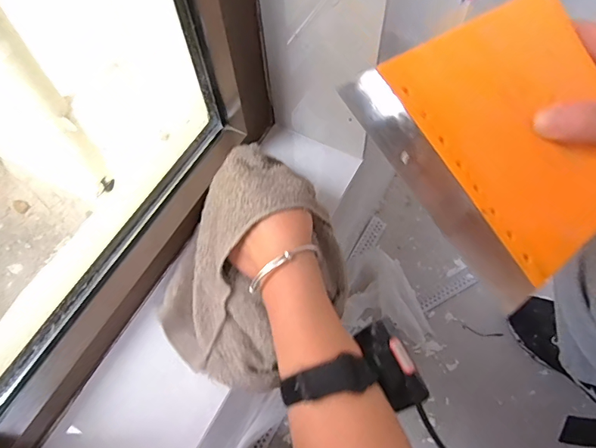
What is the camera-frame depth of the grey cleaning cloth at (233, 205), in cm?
38.3
